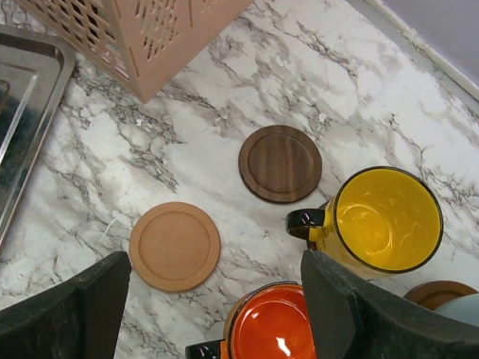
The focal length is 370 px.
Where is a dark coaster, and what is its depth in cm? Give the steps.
Pixel: (280, 162)
Edges: (238, 164), (321, 164)
Size in the image = 321 - 238 = 83 px
Real size ~ 8.9 cm
Distance = focal length * real size / size in the image = 370 * 8.9 / 83 = 39.7 cm
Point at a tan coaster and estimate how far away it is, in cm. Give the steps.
Pixel: (175, 246)
Edges: (142, 279), (207, 214)
Size in the image = sqrt((207 - 142)**2 + (279 - 214)**2) = 92 px
Real size ~ 9.0 cm
Distance = focal length * real size / size in the image = 370 * 9.0 / 92 = 36.2 cm
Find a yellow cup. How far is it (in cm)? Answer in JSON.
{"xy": [386, 219], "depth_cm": 36.5}
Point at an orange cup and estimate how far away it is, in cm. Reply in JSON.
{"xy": [283, 347], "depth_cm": 34.1}
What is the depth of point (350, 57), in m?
0.45
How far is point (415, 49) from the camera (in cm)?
45.7
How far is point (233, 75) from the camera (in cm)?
43.2
